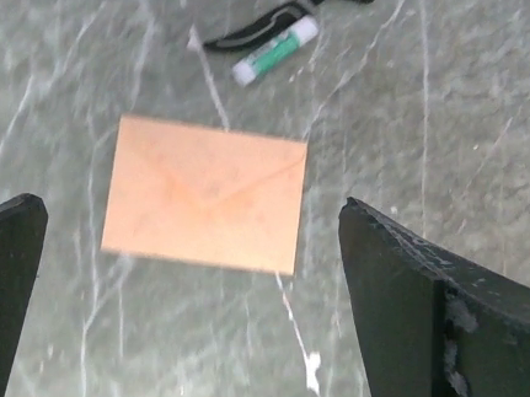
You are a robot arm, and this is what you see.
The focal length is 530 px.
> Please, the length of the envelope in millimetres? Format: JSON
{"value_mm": 159}
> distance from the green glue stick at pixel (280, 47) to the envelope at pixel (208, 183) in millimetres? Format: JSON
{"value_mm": 131}
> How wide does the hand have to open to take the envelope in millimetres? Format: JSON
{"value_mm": 113}
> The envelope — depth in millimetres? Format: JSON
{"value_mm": 447}
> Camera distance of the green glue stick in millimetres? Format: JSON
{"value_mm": 453}
